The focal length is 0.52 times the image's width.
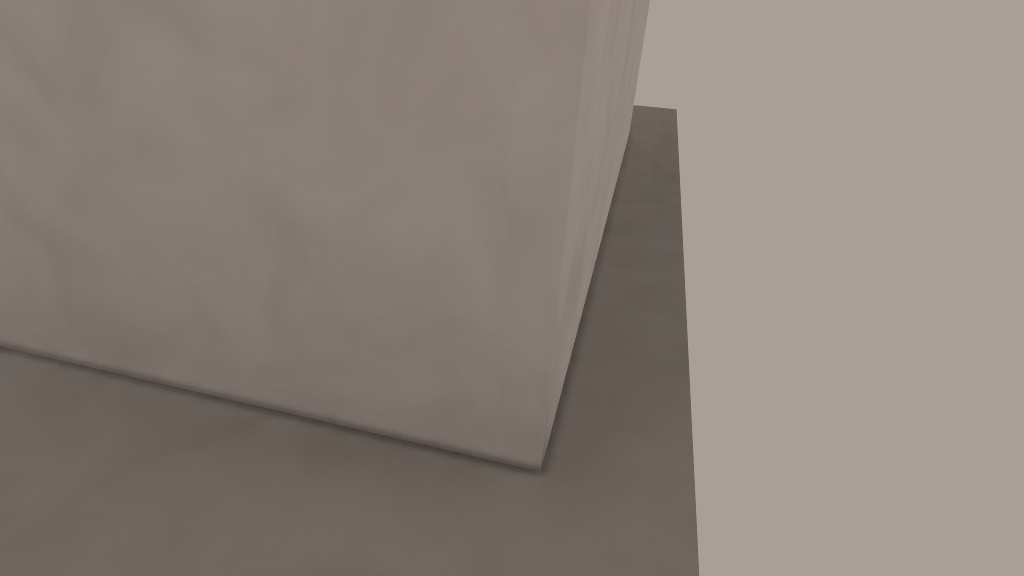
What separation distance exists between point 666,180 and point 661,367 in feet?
7.647

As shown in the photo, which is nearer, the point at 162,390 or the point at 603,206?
the point at 162,390

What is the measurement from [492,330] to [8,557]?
132.5cm

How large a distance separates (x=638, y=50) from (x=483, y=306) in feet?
10.750

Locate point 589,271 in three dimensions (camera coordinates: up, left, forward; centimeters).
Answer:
(7.5, -35.3, 247.3)

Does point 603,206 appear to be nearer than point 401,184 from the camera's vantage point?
No

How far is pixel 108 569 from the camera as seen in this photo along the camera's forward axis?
4.377ft

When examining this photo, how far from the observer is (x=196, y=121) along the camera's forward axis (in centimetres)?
135.3

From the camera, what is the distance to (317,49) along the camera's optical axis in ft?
3.895

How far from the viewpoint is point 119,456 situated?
64.25 inches

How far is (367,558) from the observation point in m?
1.390

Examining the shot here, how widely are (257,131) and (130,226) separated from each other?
23.29 inches

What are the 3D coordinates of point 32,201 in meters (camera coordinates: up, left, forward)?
(0.260, 1.442, 1.633)

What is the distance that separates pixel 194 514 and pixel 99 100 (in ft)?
3.668

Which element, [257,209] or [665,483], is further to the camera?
[665,483]

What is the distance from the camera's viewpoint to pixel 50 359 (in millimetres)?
1998

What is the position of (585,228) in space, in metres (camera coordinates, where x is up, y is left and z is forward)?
(0.199, -0.246, 1.815)

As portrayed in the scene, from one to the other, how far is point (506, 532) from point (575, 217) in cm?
86.8

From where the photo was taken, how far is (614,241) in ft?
10.204

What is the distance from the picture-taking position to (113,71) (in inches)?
52.85

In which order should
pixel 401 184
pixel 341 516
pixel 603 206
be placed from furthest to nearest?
pixel 603 206, pixel 341 516, pixel 401 184

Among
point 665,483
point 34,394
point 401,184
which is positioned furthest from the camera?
point 34,394

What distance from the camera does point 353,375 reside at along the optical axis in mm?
1655
